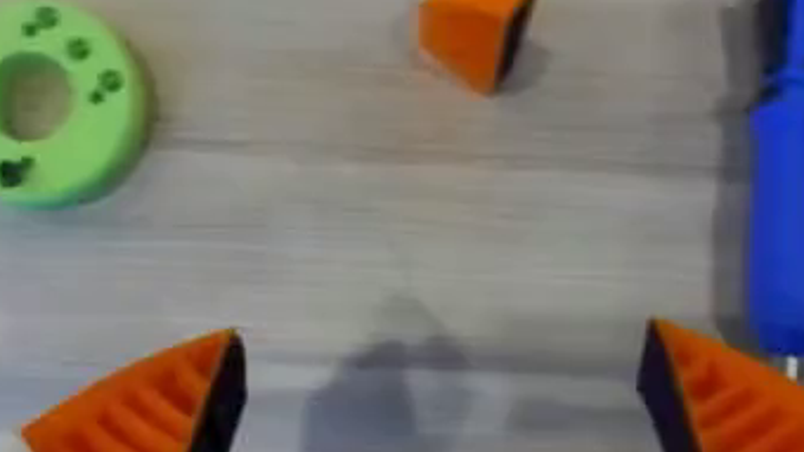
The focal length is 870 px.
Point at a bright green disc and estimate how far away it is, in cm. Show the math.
Position in the image: (53, 171)
Opposite edges: (35, 1), (35, 204)
Size in pixels = 204 - 1 = 203 px
Physical size ≈ 8.7 cm
Distance = focal length * physical size / size in pixels = 870 * 8.7 / 203 = 37.3 cm
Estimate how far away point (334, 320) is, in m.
0.38
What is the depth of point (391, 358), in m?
0.38
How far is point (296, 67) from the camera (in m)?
0.38
